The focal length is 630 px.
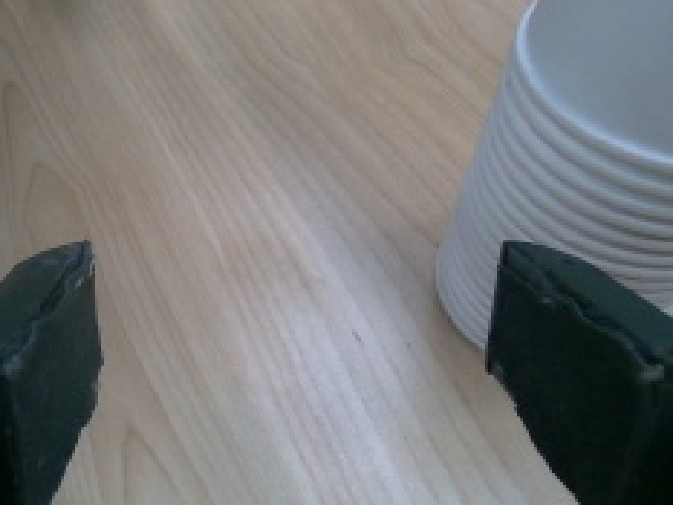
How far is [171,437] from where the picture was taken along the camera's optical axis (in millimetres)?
189

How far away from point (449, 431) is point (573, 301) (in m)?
0.123

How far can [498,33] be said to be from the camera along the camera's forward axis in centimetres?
32.0

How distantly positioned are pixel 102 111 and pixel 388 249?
0.467 ft

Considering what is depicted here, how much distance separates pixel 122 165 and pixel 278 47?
0.334ft

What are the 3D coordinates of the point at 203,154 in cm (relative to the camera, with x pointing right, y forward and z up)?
(-5.6, 25.9, 4.1)

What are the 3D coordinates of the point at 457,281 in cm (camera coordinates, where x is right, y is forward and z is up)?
(3.8, 21.0, -0.9)

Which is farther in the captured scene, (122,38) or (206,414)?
(122,38)

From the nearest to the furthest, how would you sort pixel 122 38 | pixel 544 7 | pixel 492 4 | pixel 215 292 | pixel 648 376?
pixel 648 376 < pixel 544 7 < pixel 215 292 < pixel 122 38 < pixel 492 4

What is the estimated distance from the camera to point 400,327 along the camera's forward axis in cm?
21.8

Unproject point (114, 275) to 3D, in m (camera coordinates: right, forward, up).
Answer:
(-0.081, 0.221, -0.009)

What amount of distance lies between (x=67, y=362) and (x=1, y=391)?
0.058 feet

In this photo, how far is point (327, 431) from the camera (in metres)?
0.195

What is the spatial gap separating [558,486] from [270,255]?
0.117 meters

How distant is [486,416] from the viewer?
20.2 centimetres

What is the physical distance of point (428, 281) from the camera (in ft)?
0.755

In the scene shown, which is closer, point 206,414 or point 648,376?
point 648,376

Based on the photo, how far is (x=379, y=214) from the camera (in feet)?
0.810

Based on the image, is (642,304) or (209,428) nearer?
(642,304)

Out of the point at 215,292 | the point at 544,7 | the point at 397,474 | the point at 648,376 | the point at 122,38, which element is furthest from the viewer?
the point at 122,38

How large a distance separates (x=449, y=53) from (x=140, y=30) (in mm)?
152

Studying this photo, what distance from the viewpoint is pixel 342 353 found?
211mm

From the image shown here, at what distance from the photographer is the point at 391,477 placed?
0.619 ft
